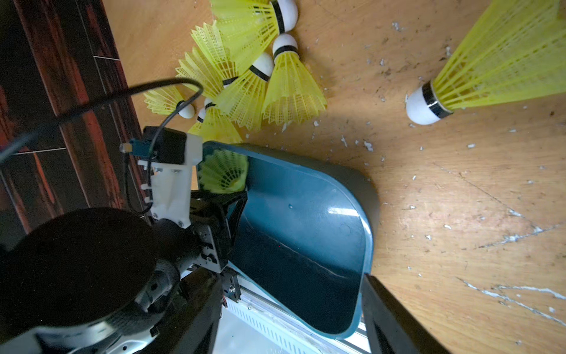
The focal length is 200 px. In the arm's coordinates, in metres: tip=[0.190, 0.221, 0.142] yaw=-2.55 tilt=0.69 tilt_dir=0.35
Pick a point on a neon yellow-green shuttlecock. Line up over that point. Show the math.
Neon yellow-green shuttlecock: pixel (223, 173)
Going straight down, the gripper lands at: (371, 196)
Gap right in the picture ~ -0.184 m
Gap up in the picture ~ -0.004 m
Picture right, in the arm's axes = (cos(yaw), sin(yaw)) = (cos(-2.55), sin(-2.55)) = (-0.830, -0.558)
Picture up, in the arm's axes = (-sin(yaw), cos(yaw)) = (0.558, -0.830)
Move = gap right * picture right + gap up * picture up = -0.184 * (-0.830, -0.558) + (-0.004) * (0.558, -0.830) = (0.150, 0.106) m
Goal = tip + move = (0.190, 0.221) + (0.150, 0.106) = (0.340, 0.327) m
Length of the move = sqrt(0.150**2 + 0.106**2) = 0.184 m
Lined up to begin with (within 0.02 m)? 0.184 >= 0.02, so no
